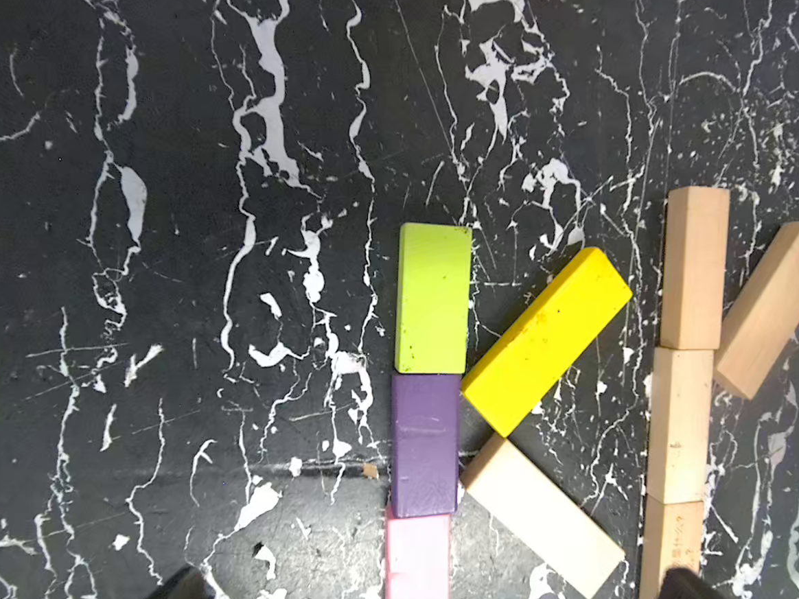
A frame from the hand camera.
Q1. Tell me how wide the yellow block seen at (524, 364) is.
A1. 33 millimetres

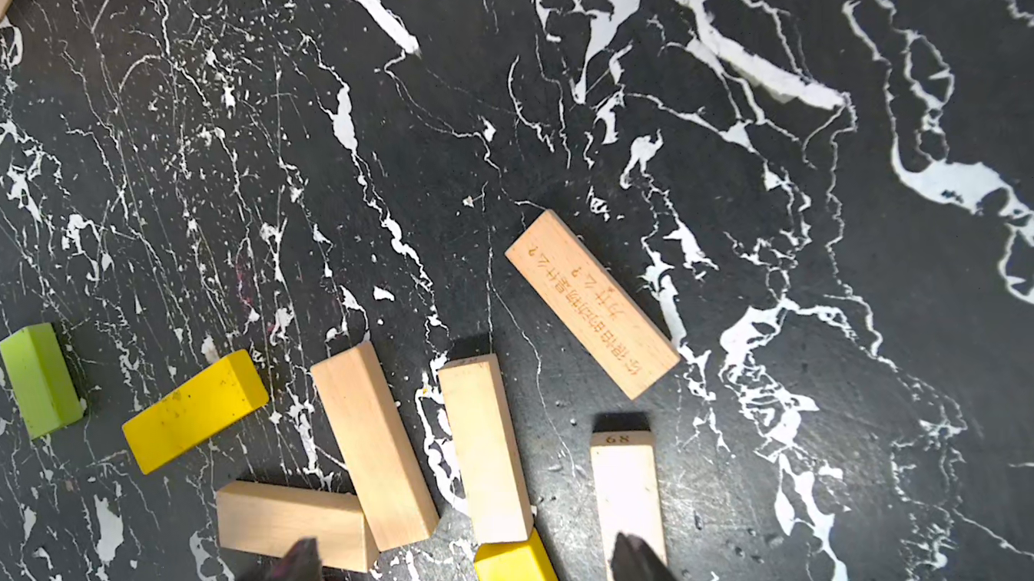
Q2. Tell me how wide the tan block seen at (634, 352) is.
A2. 25 millimetres

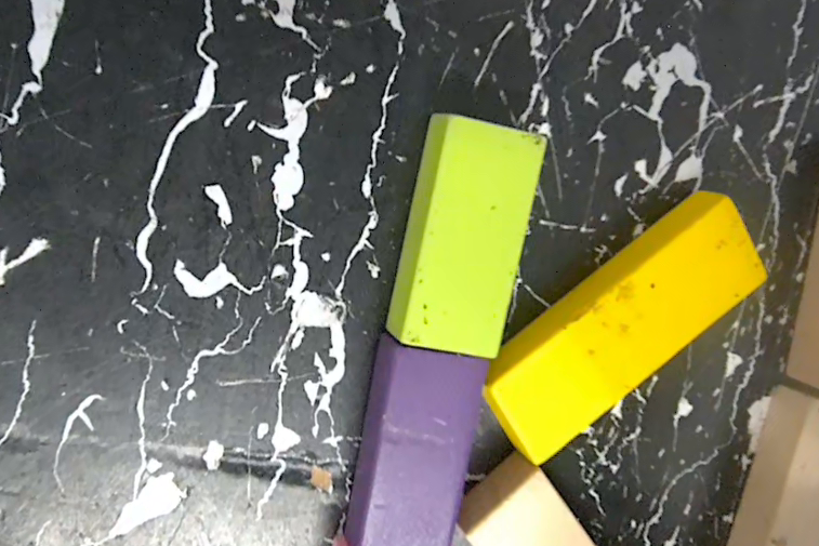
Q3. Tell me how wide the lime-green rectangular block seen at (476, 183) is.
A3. 32 millimetres

